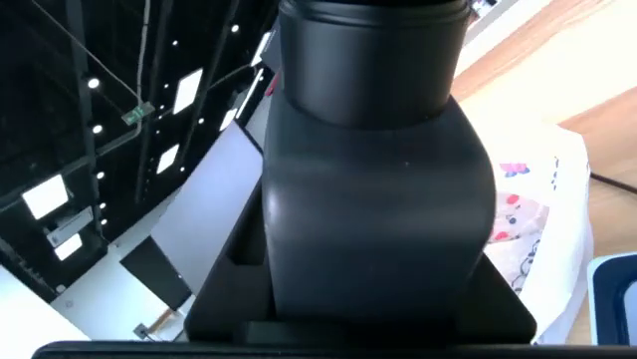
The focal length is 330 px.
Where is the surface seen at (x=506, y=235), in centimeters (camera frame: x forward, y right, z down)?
(37.3, 21.8, 6.4)

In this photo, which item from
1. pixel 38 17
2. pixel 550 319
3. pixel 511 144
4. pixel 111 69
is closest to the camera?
pixel 550 319

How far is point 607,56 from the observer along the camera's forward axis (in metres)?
0.374

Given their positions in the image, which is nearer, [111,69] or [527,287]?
[527,287]

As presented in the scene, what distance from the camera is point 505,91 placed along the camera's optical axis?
1.483 feet

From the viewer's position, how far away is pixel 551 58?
40.1cm

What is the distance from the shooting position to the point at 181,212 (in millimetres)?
801

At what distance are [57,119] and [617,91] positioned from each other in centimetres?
415.3

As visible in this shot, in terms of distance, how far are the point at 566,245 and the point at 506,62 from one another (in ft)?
0.935

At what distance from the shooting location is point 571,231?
0.762ft

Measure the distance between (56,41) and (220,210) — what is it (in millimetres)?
3149

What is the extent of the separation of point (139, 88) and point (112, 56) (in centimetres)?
50.7

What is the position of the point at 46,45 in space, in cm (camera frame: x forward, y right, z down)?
(279.7, -228.1, -113.8)

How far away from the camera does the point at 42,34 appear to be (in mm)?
2729

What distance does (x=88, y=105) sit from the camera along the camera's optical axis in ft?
11.118

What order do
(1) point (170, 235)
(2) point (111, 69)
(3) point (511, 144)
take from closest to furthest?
(3) point (511, 144) → (1) point (170, 235) → (2) point (111, 69)

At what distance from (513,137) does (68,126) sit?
4199 millimetres

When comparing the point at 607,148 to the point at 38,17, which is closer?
the point at 607,148

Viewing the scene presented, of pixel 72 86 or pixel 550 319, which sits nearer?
pixel 550 319

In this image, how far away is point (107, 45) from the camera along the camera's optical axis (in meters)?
3.206

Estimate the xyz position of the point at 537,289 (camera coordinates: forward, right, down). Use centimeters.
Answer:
(23.5, 16.1, 7.9)

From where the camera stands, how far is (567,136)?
0.258 m

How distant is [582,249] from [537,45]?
0.923 feet
